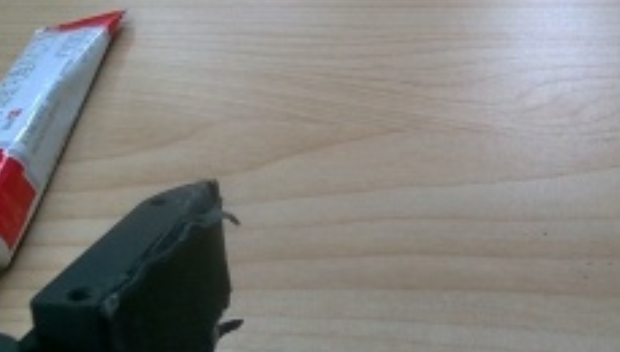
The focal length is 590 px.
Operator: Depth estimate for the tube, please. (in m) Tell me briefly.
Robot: Along the camera's viewing axis, the tube is 0.165 meters out.
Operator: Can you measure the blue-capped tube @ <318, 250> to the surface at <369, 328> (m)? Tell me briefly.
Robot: I can't tell, because I don't see any blue-capped tube.
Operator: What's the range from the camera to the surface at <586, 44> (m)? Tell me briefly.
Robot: The distance from the camera to the surface at <586, 44> is 0.184 meters.
